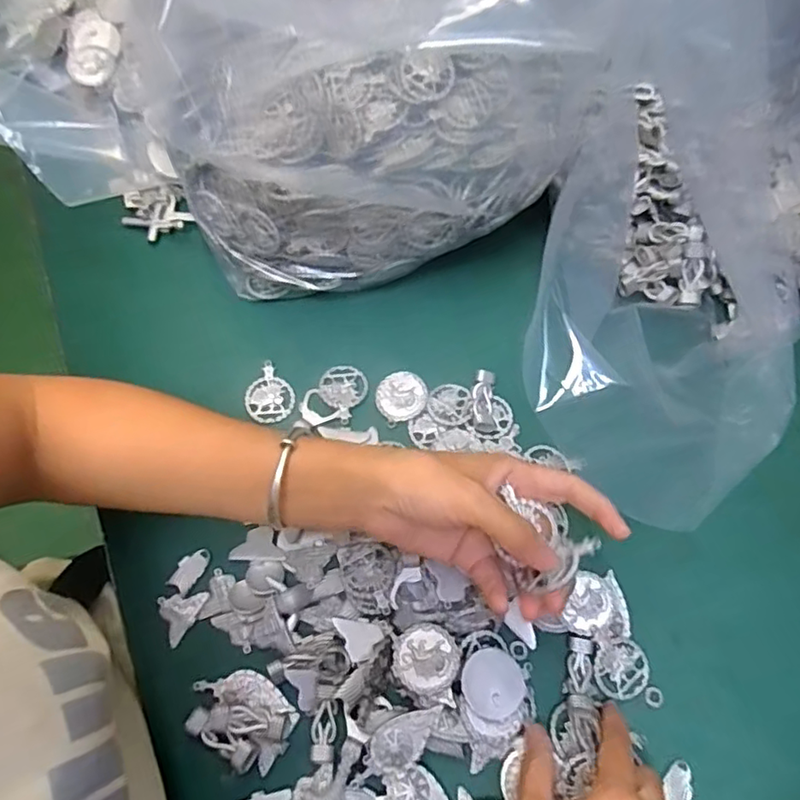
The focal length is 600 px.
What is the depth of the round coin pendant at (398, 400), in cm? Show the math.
Opposite edges: (374, 396), (428, 396)
Real span ~ 3.8 cm
Span in the image = 428 - 374 = 54 px
Distance from the camera = focal length * real span / span in the image = 600 * 3.8 / 54 = 42.2 cm
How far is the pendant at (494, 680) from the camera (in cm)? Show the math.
Opposite edges: (493, 647), (493, 722)
Real span ~ 4.3 cm
Span in the image = 722 - 647 = 75 px
Distance from the camera = focal length * real span / span in the image = 600 * 4.3 / 75 = 34.4 cm
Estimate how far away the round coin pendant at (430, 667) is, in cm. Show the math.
Opposite edges: (426, 623), (426, 699)
Real span ~ 4.5 cm
Span in the image = 699 - 623 = 76 px
Distance from the camera = focal length * real span / span in the image = 600 * 4.5 / 76 = 35.5 cm
